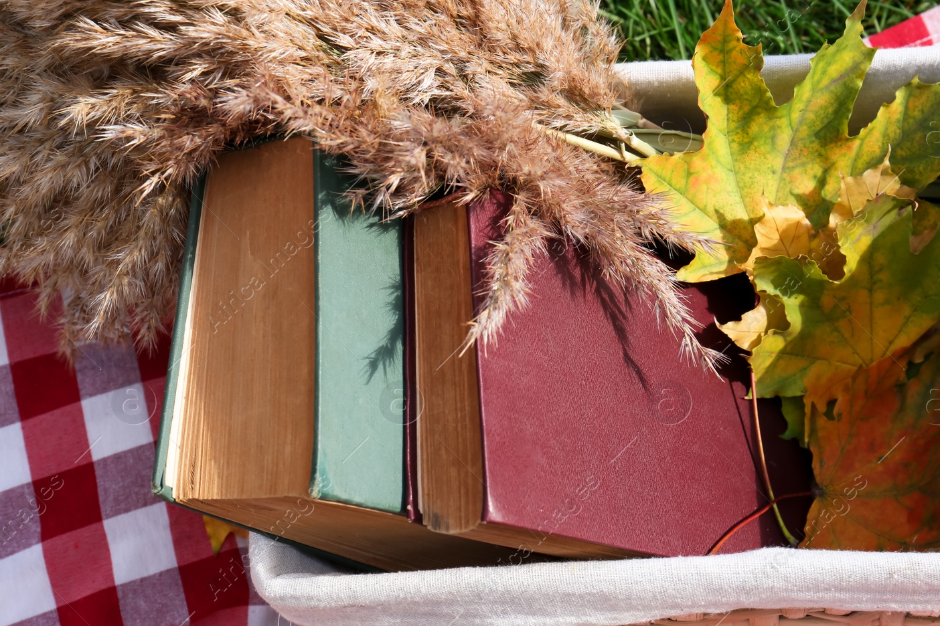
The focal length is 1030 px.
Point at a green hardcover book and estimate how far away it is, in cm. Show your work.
Pixel: (281, 363)
Edge pixels: (242, 151), (351, 565)
Span in pixels = √((351 - 242)² + (565 - 151)²) = 428 px
Real span ≈ 17.2 cm
Distance = focal length · real span / span in pixels = 1030 · 17.2 / 428 = 41.4 cm
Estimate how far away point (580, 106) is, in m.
0.446
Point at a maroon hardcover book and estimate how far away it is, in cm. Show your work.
Pixel: (619, 417)
Edge pixels: (468, 219), (783, 543)
Span in pixels = √((783 - 468)² + (543 - 219)²) = 452 px
Real span ≈ 18.9 cm
Distance = focal length · real span / span in pixels = 1030 · 18.9 / 452 = 43.1 cm
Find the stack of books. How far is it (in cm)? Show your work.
Pixel: (432, 416)
Edge pixels: (180, 315), (807, 486)
Span in pixels = √((807 - 180)² + (486 - 315)²) = 650 px
Real span ≈ 26.2 cm
Distance = focal length · real span / span in pixels = 1030 · 26.2 / 650 = 41.5 cm
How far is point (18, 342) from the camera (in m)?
0.590
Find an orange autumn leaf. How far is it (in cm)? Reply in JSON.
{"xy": [905, 456], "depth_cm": 46.8}
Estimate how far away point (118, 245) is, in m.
0.449
